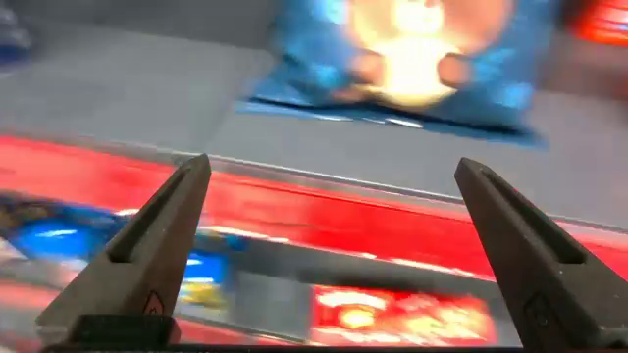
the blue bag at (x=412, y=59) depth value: 167 mm
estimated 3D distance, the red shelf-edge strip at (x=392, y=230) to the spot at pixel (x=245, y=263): 384 mm
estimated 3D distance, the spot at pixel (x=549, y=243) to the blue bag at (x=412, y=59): 116 mm
